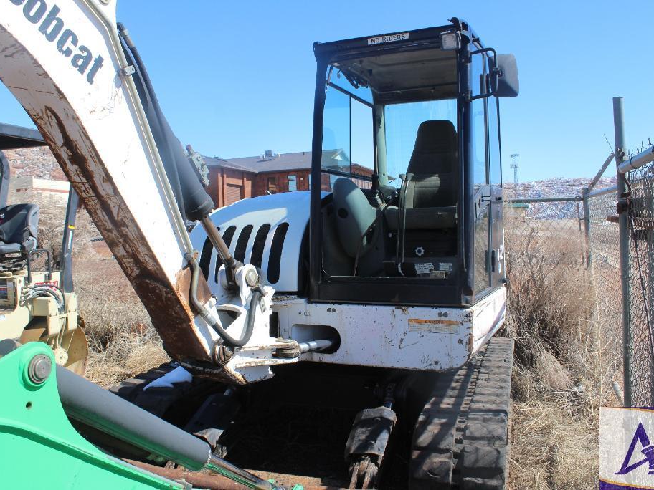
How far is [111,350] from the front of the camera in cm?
733

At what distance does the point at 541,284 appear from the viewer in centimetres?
702

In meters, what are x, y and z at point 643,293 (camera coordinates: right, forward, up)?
(1.72, 3.22, -0.26)

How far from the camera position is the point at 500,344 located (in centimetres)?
565

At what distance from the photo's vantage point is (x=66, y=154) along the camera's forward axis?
2.48 meters

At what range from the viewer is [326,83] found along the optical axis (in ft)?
13.4

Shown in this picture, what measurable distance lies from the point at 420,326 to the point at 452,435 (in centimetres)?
66

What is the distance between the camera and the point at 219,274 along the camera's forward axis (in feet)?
11.8

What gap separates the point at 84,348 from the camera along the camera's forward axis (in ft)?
21.5

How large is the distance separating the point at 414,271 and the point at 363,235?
0.43 meters

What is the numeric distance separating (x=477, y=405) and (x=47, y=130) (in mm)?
2837

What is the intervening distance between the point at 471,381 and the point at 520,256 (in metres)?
3.33

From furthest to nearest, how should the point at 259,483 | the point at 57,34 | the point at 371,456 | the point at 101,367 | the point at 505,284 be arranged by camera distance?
1. the point at 101,367
2. the point at 505,284
3. the point at 371,456
4. the point at 259,483
5. the point at 57,34

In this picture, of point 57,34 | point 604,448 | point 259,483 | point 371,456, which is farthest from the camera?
point 604,448

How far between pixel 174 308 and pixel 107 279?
8915mm

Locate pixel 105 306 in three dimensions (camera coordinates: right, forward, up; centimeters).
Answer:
(-316, 829, -87)

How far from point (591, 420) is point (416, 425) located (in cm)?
236

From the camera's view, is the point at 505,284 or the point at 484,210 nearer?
the point at 484,210

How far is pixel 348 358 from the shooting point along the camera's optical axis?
3793 millimetres

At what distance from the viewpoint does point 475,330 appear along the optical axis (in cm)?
364

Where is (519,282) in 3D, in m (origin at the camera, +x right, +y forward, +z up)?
(2.35, 7.20, -0.46)

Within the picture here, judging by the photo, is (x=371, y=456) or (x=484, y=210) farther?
(x=484, y=210)

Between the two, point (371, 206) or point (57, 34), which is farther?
point (371, 206)
